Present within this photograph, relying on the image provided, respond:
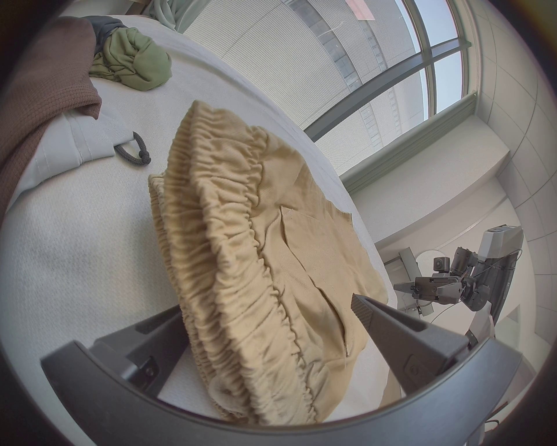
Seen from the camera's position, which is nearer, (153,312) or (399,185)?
(153,312)

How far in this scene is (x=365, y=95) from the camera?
3.072 ft

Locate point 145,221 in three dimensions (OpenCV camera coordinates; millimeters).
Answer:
(-75, -1, 68)

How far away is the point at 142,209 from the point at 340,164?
1910mm

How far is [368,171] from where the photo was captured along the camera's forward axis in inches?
63.13

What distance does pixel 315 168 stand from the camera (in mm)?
501

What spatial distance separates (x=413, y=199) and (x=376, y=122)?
1.02 m

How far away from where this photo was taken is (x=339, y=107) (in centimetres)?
109.1

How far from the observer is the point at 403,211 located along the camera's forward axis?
4.984 feet

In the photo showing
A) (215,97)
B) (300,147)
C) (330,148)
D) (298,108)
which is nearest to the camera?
(215,97)

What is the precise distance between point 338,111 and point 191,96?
1422 millimetres

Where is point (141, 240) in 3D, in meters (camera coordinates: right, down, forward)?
(-0.073, 0.009, 0.062)

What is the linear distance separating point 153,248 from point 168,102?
0.17 metres

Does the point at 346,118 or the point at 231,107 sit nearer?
the point at 231,107

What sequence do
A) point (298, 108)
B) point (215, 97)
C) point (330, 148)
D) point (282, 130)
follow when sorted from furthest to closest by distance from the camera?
point (330, 148), point (298, 108), point (282, 130), point (215, 97)

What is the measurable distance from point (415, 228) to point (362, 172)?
3.880 feet

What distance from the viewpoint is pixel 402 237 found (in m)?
1.92

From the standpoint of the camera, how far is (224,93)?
242 mm

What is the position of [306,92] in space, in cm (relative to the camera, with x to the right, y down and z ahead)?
(23.4, -108.7, 98.9)

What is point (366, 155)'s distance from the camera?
155.8cm

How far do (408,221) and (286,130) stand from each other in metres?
1.87

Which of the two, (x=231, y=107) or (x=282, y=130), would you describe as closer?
(x=231, y=107)

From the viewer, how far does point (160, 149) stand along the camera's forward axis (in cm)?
9.2
